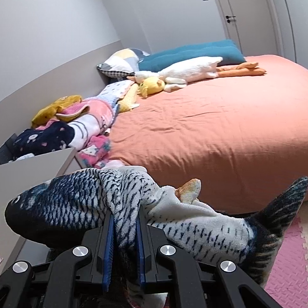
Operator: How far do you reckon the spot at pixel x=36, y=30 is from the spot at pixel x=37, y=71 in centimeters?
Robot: Approximately 34.8 cm.
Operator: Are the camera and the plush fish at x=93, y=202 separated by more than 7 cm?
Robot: Yes.
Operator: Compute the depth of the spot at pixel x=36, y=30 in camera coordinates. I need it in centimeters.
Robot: Approximately 95.5 cm.
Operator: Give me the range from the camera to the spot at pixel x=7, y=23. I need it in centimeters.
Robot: Approximately 71.0 cm.
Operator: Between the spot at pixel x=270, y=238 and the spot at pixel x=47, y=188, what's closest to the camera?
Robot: The spot at pixel x=270, y=238.
